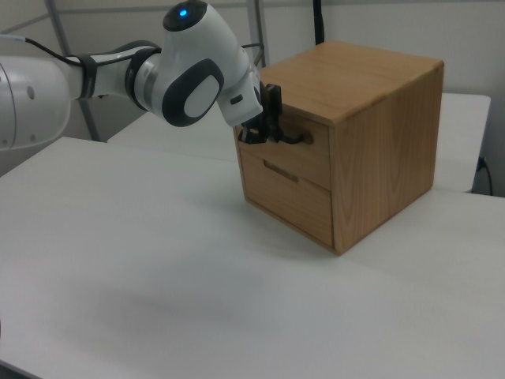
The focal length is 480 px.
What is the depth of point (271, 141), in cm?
96.2
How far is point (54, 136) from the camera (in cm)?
58.8
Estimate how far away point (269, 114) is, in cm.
91.3
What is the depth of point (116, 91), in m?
0.759
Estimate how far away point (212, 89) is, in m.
0.718
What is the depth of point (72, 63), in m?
0.674
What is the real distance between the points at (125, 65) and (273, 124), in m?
0.324
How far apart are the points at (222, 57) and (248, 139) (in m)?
0.203
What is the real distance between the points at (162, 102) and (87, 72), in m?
0.118
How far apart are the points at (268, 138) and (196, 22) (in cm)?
33.1
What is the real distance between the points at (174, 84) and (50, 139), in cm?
19.3
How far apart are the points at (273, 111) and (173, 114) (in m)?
0.262
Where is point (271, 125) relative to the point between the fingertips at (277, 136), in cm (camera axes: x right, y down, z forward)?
-1.4, -2.0, -2.0
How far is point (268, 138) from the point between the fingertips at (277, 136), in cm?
3.5
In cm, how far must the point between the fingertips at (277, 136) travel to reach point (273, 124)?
3.6
